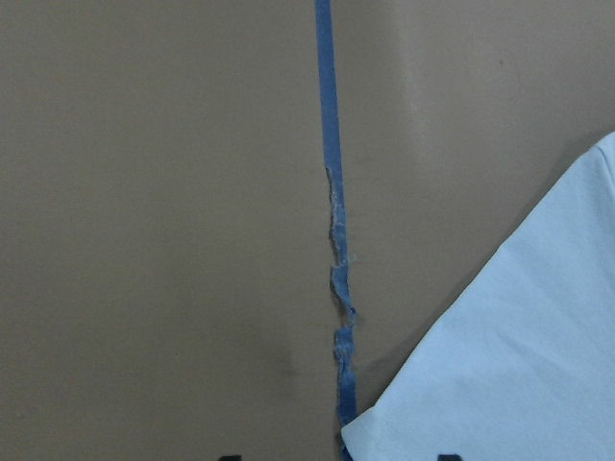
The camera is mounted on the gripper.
**Question:** Distance of point x=233, y=125 from camera < 540 mm?
**Answer:** yes

**Question:** how far away is point x=61, y=122 from the camera in this shot
Measure in millimetres. Roughly is fine.
**Answer:** roughly 239 mm

**Question:** Depth of point x=101, y=259 from the viewer, in millimetres? Roughly is fine.
**Answer:** roughly 220 mm

**Question:** Out of point x=267, y=48 and point x=241, y=221, which one is the farther away?
**Answer:** point x=267, y=48

**Question:** From where this photo was taken, how far away is point x=330, y=407, in millimetres? Roughly is fine.
**Answer:** roughly 215 mm

**Question:** If I'm looking through this camera, how far away is point x=269, y=186, in millimetres? Roughly is fine.
**Answer:** roughly 246 mm

**Question:** How far apart, point to point, are point x=61, y=122 and point x=241, y=221, in millimetres? Roughly is fine.
**Answer:** roughly 111 mm

**Question:** Not the pixel distance, the real one: how far is point x=267, y=48 from point x=330, y=407, in millimetres? Roughly is fine.
**Answer:** roughly 210 mm

